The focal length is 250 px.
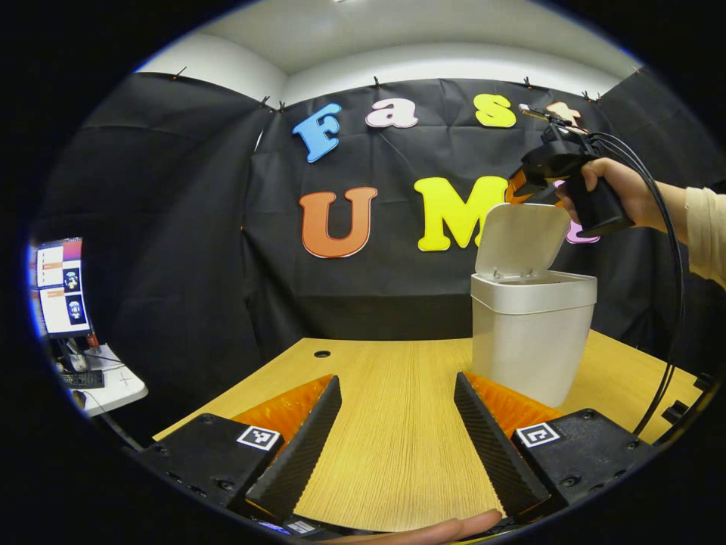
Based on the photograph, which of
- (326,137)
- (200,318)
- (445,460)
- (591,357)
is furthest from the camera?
(326,137)

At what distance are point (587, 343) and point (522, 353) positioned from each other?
512 millimetres

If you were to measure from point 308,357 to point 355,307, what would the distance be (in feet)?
0.808

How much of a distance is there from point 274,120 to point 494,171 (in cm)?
100.3

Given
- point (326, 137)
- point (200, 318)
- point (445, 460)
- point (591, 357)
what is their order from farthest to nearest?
point (326, 137), point (200, 318), point (591, 357), point (445, 460)

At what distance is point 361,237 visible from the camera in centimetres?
81.3

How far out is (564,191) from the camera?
0.211 meters

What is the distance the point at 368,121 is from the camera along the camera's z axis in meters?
0.815

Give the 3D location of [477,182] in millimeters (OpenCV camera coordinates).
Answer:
(391, -370, 730)

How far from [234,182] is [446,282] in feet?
2.951

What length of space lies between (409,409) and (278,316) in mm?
642

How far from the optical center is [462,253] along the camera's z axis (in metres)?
0.737

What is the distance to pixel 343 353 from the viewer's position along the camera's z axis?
68.9 cm

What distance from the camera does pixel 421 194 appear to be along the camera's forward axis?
2.532ft

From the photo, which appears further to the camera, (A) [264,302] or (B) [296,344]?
(A) [264,302]

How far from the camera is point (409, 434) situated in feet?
1.004

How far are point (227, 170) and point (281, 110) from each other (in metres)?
0.480

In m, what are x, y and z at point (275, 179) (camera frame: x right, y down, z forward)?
(-0.360, -0.415, 0.860)

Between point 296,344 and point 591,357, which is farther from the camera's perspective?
point 296,344

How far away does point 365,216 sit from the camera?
812 millimetres

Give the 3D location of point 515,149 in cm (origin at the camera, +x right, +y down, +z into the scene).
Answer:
(57.3, -56.7, 69.7)

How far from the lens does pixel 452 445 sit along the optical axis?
0.853 feet

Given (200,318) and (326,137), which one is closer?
(200,318)
